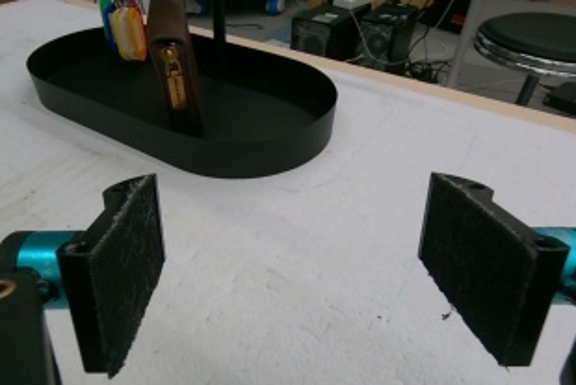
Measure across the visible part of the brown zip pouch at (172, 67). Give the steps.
Actual span ≈ 2.6 cm
Edge pixels: (157, 71), (195, 63)
Span in the image = √((195 − 157)² + (71 − 63)²) = 39 px
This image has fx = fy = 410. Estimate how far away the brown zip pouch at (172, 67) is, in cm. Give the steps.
Distance = focal length × actual span ÷ span in the image = 410 × 2.6 ÷ 39 = 27.3 cm
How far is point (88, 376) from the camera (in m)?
0.174
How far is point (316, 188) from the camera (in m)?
0.272
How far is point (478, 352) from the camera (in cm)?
18.4
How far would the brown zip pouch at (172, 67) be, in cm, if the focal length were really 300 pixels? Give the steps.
Distance = focal length × actual span ÷ span in the image = 300 × 2.6 ÷ 39 = 20.0 cm
